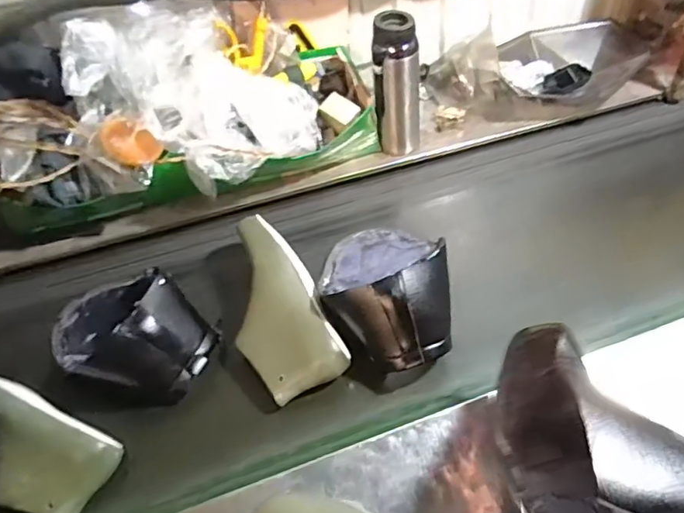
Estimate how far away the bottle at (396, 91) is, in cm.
91.6
